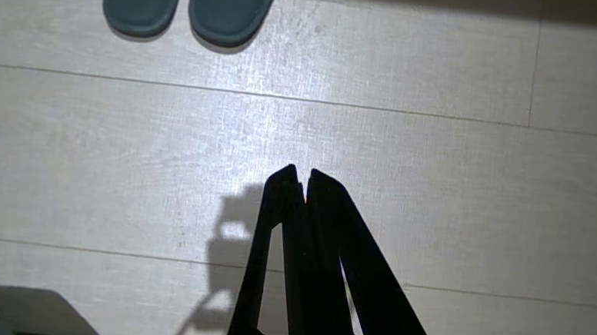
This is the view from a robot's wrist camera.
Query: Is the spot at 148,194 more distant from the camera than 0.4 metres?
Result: yes
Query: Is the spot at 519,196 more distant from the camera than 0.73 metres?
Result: no
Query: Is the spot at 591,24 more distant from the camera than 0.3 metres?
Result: yes
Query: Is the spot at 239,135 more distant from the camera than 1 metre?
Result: no
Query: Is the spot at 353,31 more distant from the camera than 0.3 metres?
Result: yes
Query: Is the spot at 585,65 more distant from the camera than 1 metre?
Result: no
